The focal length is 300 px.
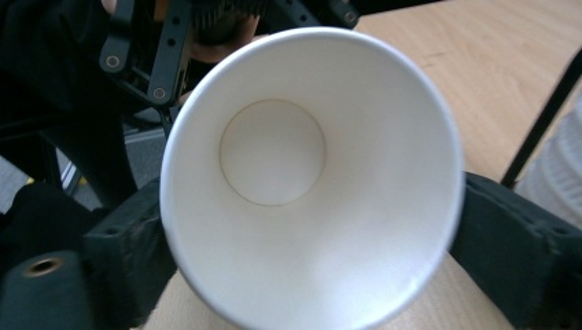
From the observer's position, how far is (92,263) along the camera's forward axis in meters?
0.06

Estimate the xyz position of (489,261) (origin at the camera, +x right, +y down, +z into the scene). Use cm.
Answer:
(4.8, 2.3, 7.1)

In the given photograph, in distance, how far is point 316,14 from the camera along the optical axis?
15.0cm

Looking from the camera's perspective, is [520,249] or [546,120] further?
[546,120]

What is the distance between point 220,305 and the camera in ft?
0.21

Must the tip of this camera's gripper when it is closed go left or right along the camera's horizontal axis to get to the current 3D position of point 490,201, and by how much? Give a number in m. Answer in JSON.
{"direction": "right", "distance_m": 0.038}

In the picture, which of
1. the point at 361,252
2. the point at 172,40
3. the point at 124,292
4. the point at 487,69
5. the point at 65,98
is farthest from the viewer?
the point at 487,69

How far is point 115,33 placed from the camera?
4.90 inches

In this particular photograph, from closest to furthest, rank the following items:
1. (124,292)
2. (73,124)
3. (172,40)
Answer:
1. (124,292)
2. (172,40)
3. (73,124)

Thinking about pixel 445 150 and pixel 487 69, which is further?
pixel 487 69

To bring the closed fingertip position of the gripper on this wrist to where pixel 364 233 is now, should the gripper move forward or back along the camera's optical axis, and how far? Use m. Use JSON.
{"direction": "back", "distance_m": 0.019}

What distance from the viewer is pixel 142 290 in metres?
0.07

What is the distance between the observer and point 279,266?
0.09 m

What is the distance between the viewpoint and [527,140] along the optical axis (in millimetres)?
147

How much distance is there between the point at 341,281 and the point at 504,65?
0.35m

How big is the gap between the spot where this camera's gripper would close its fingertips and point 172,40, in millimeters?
89

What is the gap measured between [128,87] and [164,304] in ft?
0.44

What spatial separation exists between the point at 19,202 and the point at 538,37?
0.57 meters

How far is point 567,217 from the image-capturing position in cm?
12.4

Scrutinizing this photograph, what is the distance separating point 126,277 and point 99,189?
0.47m

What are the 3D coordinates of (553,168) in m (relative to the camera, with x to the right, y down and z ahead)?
(0.115, 0.002, 0.129)

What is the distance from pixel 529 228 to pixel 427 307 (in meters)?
0.13

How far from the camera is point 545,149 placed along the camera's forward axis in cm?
13.9

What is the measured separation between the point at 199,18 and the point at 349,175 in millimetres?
108

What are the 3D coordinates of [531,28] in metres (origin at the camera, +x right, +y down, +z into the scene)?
(0.301, -0.170, 0.369)

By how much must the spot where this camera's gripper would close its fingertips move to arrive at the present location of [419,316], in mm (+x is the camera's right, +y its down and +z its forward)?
(63, 79, 54)

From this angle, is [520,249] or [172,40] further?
[172,40]
